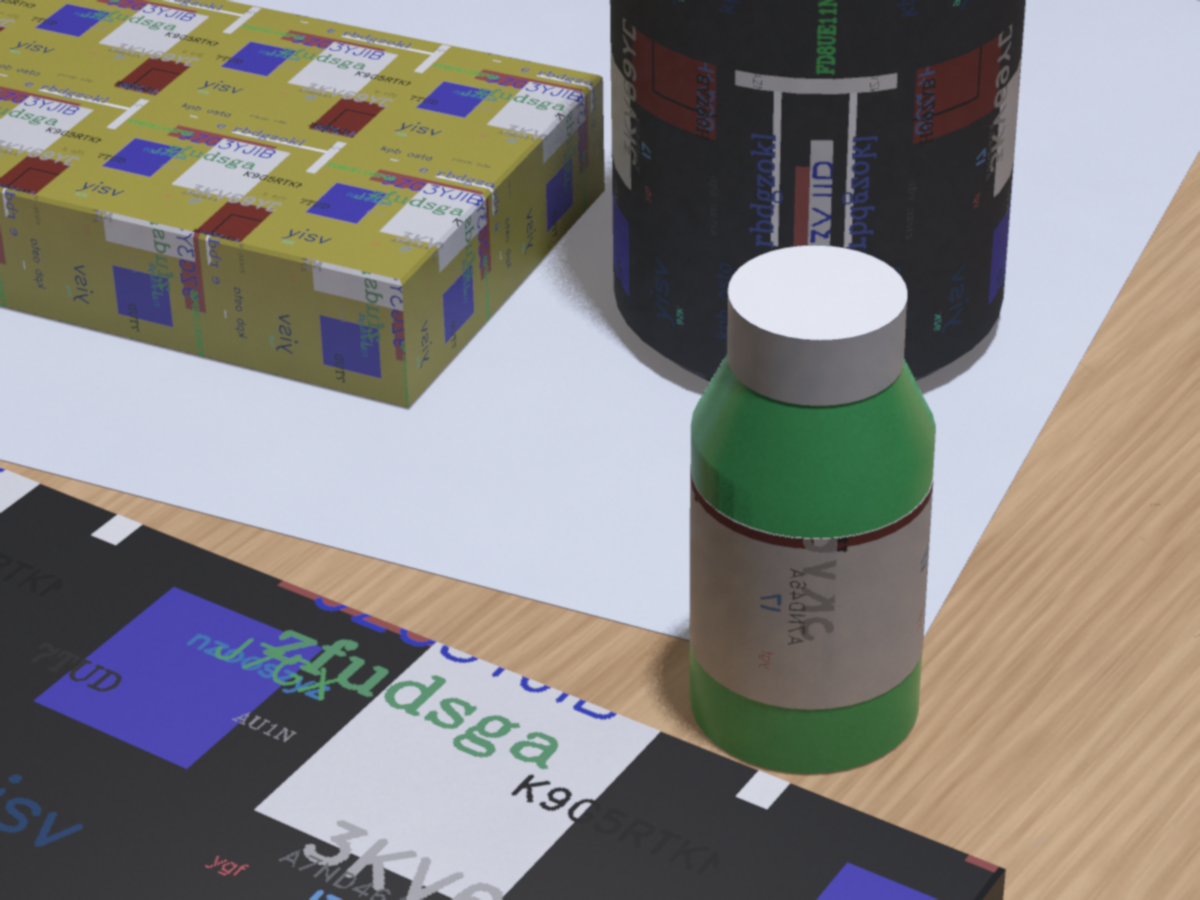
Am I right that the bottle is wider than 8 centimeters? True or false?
false
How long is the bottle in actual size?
It's about 9.5 centimeters long.
